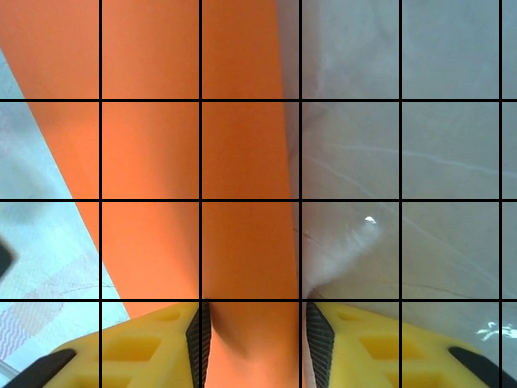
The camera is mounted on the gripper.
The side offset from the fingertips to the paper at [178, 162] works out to 0.020 metres to the left.
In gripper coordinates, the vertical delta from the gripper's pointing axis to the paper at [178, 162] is 0.045 metres up.
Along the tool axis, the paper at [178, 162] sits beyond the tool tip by 0.006 metres.
